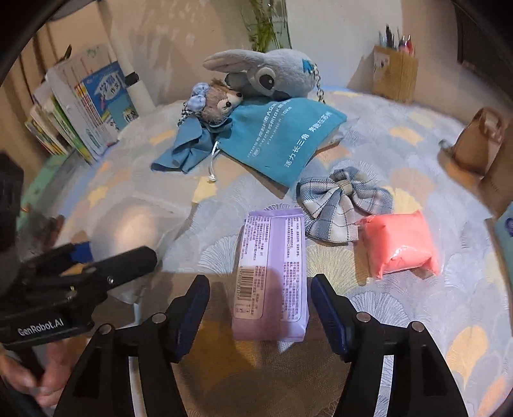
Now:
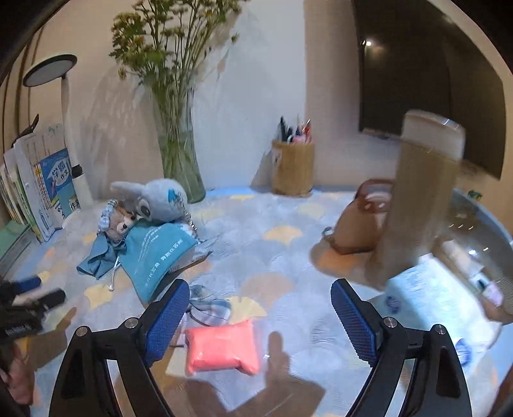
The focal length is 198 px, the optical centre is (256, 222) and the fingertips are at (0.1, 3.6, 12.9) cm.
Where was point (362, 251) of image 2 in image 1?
[475, 171]
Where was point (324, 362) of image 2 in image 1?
[472, 270]
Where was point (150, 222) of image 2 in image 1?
[269, 97]
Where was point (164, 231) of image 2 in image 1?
[298, 104]
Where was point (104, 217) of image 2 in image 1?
[197, 95]
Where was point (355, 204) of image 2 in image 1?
[475, 125]
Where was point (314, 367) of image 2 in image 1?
[466, 273]
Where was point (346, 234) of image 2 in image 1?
[466, 151]
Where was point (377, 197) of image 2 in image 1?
[490, 125]
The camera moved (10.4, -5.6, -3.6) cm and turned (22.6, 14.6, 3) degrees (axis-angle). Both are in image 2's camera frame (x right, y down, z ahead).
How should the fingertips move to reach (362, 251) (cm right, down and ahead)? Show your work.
Match in image 1: (475, 171)
Lens distortion: too large to triangulate
Estimated depth ~ 25.9 cm
Right of the camera ~ 15.5 cm
Down from the camera ~ 4.2 cm
From the fingertips = (right, down, depth) - fingertips = (15.5, 4.2, 25.9) - (0.1, 3.6, 12.9) = (15.4, 0.6, 13.0) cm
Would closing now pinch that exact spot? no
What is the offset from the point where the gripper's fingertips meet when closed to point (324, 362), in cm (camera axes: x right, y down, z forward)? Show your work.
Match in image 1: (472, 270)
Lens distortion: too large to triangulate
Estimated depth ~ 13.8 cm
Right of the camera ~ 6.1 cm
Down from the camera ~ 12.7 cm
From the fingertips = (right, down, depth) - fingertips = (6.1, 12.7, 13.8) - (0.1, 3.6, 12.9) = (6.0, 9.1, 0.9) cm
Would closing now pinch that exact spot? no
